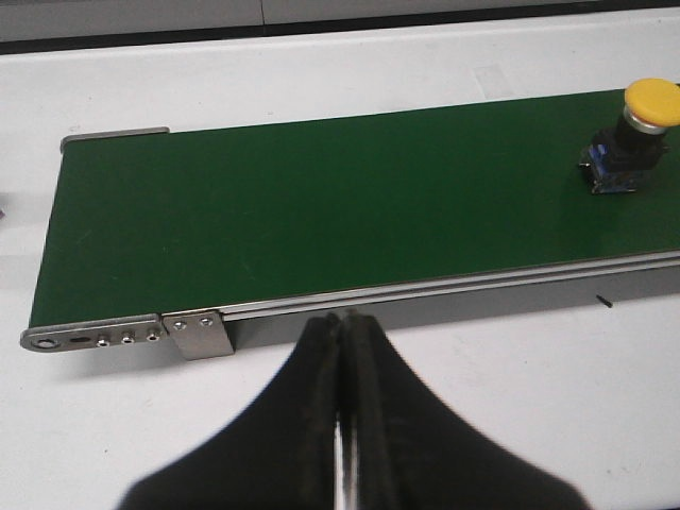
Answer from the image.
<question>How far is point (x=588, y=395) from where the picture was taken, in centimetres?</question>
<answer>approximately 35 centimetres</answer>
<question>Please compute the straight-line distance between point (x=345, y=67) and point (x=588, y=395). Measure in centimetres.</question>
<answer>approximately 37 centimetres</answer>
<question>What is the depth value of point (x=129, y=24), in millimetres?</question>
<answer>approximately 544 millimetres</answer>
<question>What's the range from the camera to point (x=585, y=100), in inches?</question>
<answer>approximately 16 inches</answer>
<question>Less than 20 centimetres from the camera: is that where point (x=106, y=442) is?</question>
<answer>no</answer>
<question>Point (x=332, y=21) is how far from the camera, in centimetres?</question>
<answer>approximately 57 centimetres</answer>
